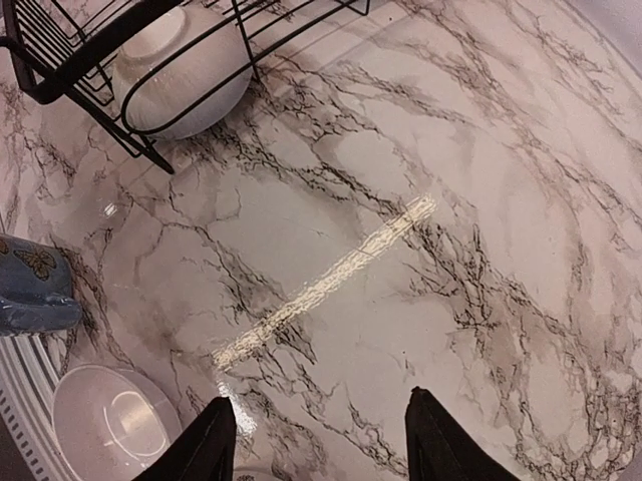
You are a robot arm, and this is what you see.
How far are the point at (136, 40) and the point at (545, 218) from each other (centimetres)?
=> approximately 34.1 cm
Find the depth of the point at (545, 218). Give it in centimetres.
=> approximately 23.9 cm
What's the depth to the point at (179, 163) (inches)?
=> approximately 10.7 in
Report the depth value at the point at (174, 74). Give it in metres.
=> approximately 0.202 m
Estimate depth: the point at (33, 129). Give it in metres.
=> approximately 0.302 m
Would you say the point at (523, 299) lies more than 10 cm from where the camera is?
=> yes
